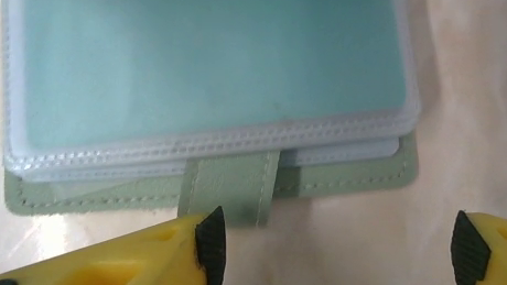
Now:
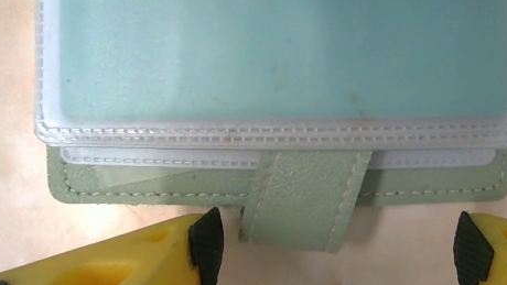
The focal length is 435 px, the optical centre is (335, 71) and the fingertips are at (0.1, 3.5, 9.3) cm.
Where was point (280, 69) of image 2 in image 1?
[213, 89]
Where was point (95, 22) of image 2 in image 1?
[54, 66]
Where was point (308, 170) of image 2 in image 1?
[228, 171]
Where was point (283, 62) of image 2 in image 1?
[216, 82]
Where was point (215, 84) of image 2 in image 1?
[160, 106]
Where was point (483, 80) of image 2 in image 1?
[375, 82]
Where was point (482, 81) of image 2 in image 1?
[374, 83]
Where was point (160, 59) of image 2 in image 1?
[112, 91]
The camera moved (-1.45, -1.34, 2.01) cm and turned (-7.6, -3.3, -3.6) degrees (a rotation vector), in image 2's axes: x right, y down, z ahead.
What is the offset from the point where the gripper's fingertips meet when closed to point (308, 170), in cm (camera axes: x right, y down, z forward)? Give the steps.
Same point in image 1: (228, 171)
Lens distortion: small
Corrected for the turn = (228, 171) rotated by (7.6, 3.3, 3.6) degrees = (252, 105)
Shift in y = 105 - 170 = -65 px
Pixels from centre = 105 - 71 = 34 px
Depth = (focal length · move down - pixels from centre · move ahead) / shift = (435 · (-1.34) - 34 · 2.01) / (-65) = (-582.9 - 68.34) / (-65) = -651.24 / (-65) = 10.0 cm
Right of the camera = (x - centre x) · depth / focal length = (308 - 335) · 10.0 / 435 = -0.6 cm
Down from the camera = (y - centre y) · depth / focal length = (170 - 71) · 10.0 / 435 = 2.3 cm
Offset = (right, down, depth) - fingertips = (-0.6, 2.3, 10.0) - (0.1, 3.5, 9.3) = (-0.7, -1.2, 0.7) cm
Would closing now pinch that exact spot? maybe
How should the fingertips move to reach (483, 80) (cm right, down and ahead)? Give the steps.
Same point in image 1: (375, 82)
Lens distortion: small
Corrected for the turn = (375, 82) rotated by (7.6, 3.3, 3.6) degrees = (402, 27)
Shift in x = 402 - 483 = -81 px
Pixels from centre = 402 - 335 = 67 px
Depth = (focal length · move right - pixels from centre · move ahead) / shift = (435 · (-1.45) - 67 · 2.01) / (-81) = (-630.75 - 134.67) / (-81) = -765.42 / (-81) = 9.4 cm
Right of the camera = (x - centre x) · depth / focal length = (483 - 335) · 9.4 / 435 = 3.2 cm
Down from the camera = (y - centre y) · depth / focal length = (80 - 71) · 9.4 / 435 = 0.2 cm
Offset = (right, down, depth) - fingertips = (3.2, 0.2, 9.4) - (0.1, 3.5, 9.3) = (3.1, -3.3, 0.1) cm
Would closing now pinch that exact spot? no
